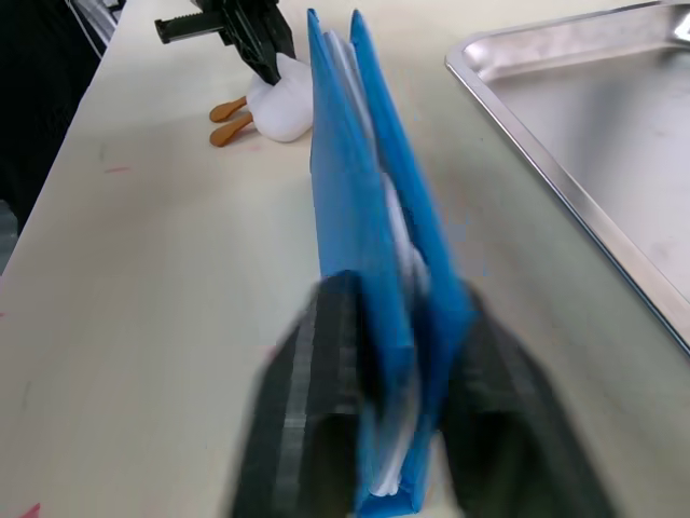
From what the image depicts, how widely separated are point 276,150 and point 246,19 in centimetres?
8.4

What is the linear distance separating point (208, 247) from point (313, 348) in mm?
155

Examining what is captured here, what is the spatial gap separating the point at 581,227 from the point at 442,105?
13.3cm

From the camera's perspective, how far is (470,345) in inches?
2.56

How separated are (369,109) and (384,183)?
36 millimetres

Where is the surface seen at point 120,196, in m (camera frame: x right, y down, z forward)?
(-0.132, -0.035, 0.252)

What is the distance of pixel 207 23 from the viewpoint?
289 mm

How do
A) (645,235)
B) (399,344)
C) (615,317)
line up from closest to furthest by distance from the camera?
(399,344) → (615,317) → (645,235)

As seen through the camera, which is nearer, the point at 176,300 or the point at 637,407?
the point at 637,407

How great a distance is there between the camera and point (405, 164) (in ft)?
0.301

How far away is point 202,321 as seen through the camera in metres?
0.176

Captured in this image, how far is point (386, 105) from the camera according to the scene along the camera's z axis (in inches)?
4.30

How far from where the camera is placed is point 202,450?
13.7cm

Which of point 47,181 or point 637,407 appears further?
point 47,181

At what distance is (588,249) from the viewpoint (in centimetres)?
18.2

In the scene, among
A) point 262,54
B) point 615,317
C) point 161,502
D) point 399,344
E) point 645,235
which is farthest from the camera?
point 262,54

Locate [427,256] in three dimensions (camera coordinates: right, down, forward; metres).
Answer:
(0.015, 0.000, 0.074)

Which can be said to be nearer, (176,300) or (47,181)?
(176,300)

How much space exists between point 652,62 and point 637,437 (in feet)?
0.929

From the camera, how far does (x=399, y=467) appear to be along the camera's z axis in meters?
0.086

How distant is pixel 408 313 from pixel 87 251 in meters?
0.205

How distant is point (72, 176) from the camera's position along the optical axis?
0.276 m

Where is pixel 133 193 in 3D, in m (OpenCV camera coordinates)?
(-0.125, -0.037, 0.254)
